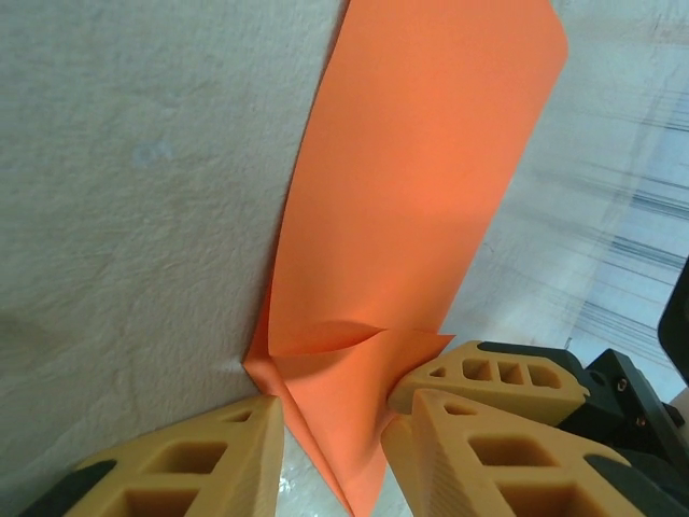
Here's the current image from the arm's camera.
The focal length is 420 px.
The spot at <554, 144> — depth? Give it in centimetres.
19.3
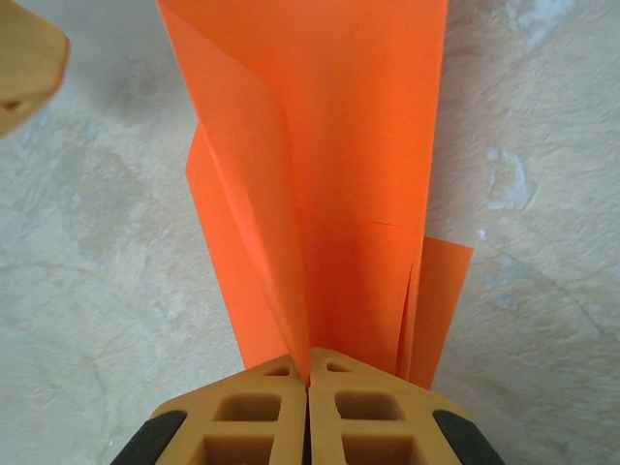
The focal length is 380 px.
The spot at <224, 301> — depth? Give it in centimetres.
11.6
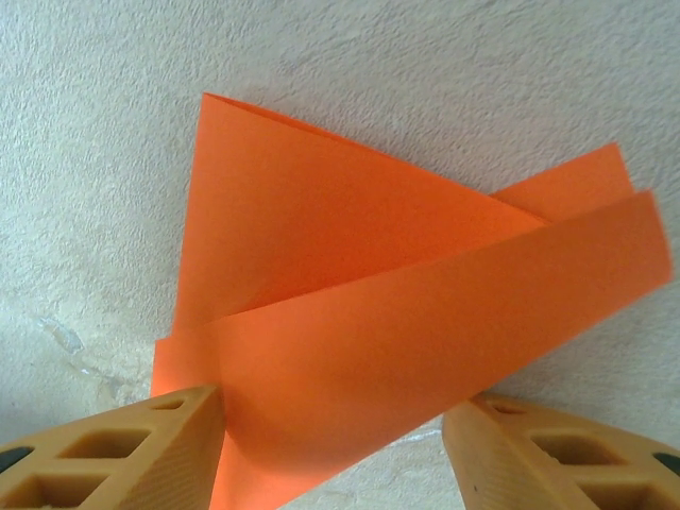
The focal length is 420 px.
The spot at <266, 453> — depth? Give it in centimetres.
9.0
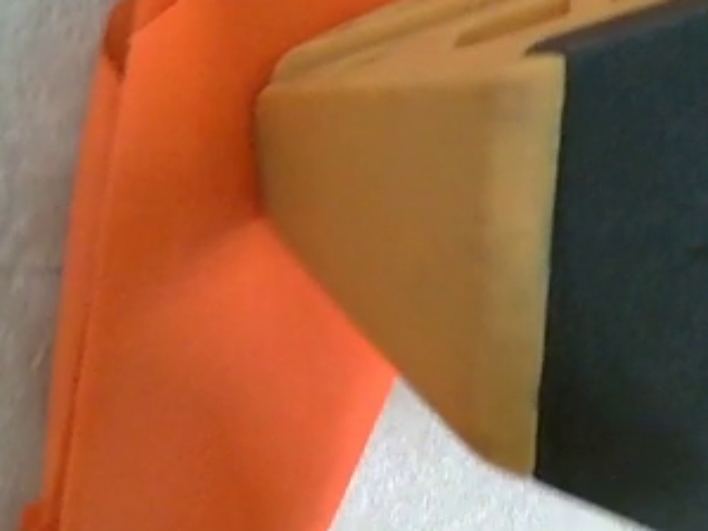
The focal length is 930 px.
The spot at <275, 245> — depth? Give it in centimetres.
9.8
